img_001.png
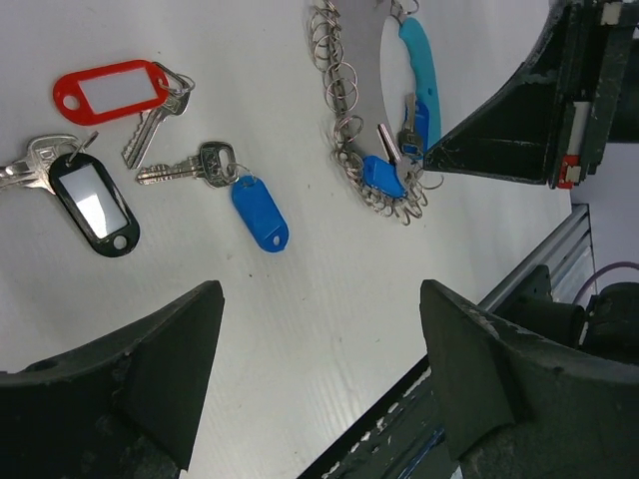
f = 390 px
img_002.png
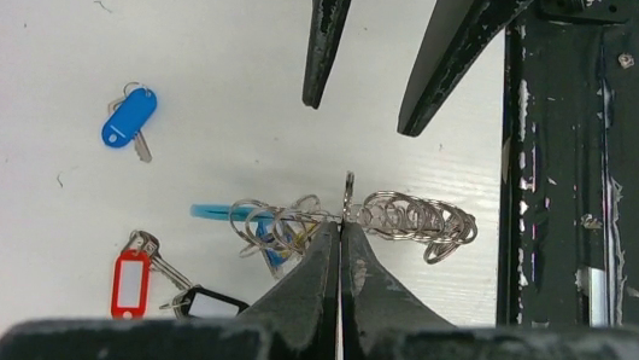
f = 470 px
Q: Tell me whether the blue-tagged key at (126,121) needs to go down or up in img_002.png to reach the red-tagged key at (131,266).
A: down
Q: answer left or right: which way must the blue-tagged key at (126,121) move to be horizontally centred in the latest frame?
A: right
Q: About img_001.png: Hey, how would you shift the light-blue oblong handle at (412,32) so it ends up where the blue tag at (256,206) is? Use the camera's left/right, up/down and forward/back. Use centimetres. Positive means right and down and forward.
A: -10.9, 14.9, -9.3
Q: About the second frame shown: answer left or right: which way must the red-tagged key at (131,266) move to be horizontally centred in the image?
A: right
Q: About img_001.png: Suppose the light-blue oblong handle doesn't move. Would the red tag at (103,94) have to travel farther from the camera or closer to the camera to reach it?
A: farther
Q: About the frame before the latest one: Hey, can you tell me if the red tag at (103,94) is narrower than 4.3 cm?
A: Yes.
